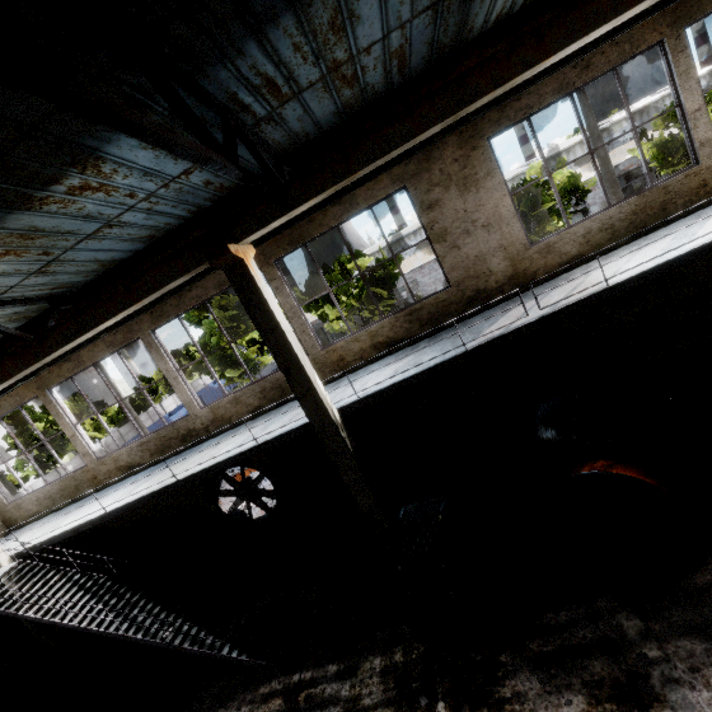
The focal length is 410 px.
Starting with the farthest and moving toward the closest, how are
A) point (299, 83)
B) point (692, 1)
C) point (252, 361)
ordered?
point (252, 361) > point (692, 1) > point (299, 83)

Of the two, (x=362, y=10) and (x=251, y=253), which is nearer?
(x=362, y=10)

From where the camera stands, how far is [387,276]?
80.5 ft

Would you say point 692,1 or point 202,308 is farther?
point 202,308

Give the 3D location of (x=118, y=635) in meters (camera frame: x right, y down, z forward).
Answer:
(-4.98, 5.87, 8.26)

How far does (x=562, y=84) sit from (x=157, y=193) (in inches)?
344

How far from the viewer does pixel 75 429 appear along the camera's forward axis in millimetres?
12467

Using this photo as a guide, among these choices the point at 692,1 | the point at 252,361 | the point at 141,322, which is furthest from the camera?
the point at 252,361

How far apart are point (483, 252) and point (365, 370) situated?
407 centimetres

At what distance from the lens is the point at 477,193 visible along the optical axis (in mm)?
9605

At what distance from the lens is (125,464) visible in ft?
41.1

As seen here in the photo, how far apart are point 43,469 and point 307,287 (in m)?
37.1

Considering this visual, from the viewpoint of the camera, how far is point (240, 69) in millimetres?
5889

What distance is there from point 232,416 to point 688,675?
10523 mm

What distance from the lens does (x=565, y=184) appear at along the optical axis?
74.8ft

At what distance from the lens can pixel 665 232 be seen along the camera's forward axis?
29.5 ft

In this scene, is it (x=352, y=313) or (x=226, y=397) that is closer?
(x=226, y=397)

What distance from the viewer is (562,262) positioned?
9777 millimetres

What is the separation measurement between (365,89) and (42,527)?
14.9 m

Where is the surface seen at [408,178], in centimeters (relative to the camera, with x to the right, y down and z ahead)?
(123, -412, 967)

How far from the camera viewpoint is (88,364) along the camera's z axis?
11773 mm

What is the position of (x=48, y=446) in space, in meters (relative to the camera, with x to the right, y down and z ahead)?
(-9.79, 2.91, 12.76)

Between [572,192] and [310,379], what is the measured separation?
864 inches
